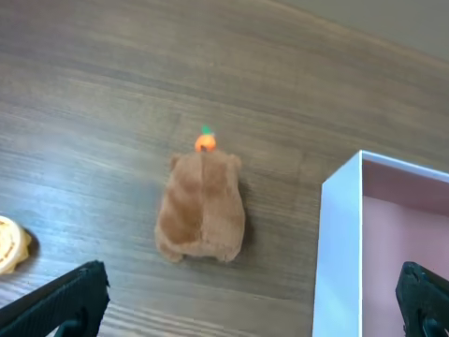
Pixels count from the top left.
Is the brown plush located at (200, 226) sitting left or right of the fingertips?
Left.
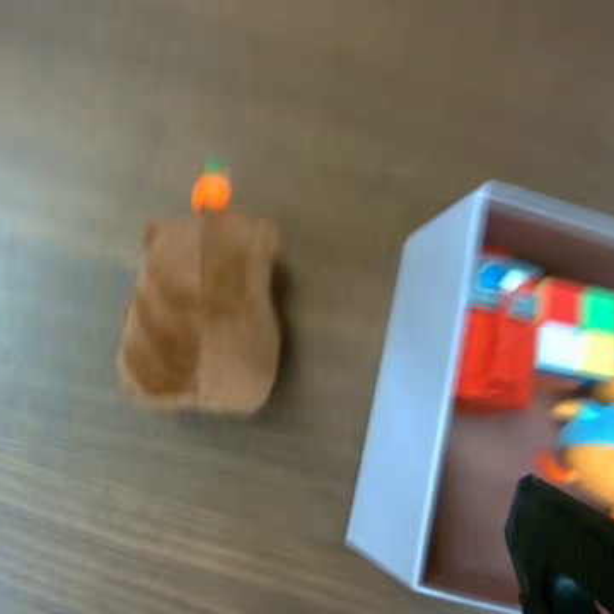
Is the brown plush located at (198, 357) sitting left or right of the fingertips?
Left.
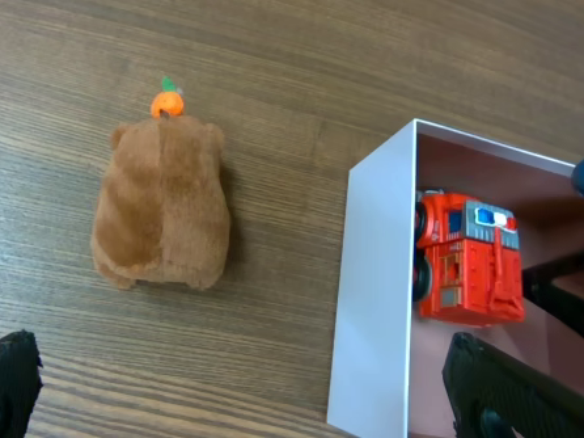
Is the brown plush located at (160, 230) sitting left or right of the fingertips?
Left.
